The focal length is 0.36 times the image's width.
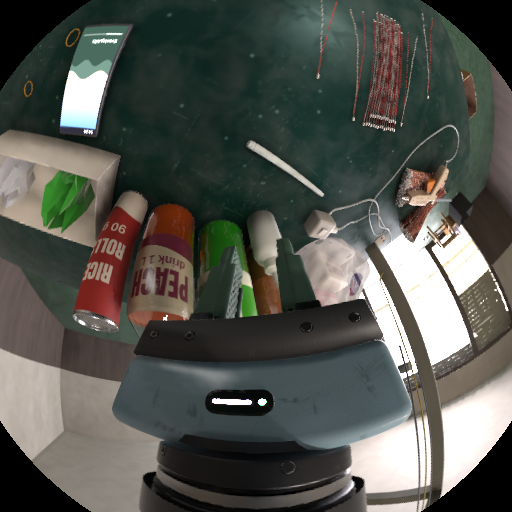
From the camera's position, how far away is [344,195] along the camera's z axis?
31.8 centimetres

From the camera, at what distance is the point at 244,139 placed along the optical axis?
211mm

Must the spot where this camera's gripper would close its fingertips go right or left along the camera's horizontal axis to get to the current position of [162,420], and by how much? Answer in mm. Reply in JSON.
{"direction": "left", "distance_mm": 29}

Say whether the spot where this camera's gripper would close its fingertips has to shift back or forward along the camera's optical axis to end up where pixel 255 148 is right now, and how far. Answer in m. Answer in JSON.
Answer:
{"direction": "forward", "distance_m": 0.061}

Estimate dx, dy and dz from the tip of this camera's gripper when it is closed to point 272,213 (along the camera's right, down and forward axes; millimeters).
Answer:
(28, -78, 175)

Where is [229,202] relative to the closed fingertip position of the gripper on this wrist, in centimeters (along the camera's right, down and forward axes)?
(-4.6, -8.9, 13.9)

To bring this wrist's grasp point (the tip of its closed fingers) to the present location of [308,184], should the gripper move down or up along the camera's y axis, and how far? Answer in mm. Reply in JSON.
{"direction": "up", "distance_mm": 118}

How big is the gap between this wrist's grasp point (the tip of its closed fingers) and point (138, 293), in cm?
13.6

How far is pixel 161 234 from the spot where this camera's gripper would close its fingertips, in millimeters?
148

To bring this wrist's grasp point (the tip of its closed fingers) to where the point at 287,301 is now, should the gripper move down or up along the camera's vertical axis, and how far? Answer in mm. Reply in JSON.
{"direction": "down", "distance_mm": 21}

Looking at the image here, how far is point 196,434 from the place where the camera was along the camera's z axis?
3.0 cm

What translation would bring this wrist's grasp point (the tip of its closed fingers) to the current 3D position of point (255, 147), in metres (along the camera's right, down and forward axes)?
(-0.003, -0.144, 0.059)

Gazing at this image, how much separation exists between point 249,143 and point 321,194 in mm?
159

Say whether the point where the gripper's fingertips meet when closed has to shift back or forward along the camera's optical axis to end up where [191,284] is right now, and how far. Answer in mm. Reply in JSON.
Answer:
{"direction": "forward", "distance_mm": 71}

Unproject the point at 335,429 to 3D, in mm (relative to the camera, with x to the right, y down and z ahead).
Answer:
(19, 41, 26)

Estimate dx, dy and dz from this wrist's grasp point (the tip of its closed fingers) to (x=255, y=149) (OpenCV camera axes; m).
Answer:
(-0.003, -0.142, 0.062)

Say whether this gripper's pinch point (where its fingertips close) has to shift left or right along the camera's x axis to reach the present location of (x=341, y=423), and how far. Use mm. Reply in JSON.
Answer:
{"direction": "right", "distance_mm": 18}

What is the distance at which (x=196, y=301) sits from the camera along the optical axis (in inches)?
18.36
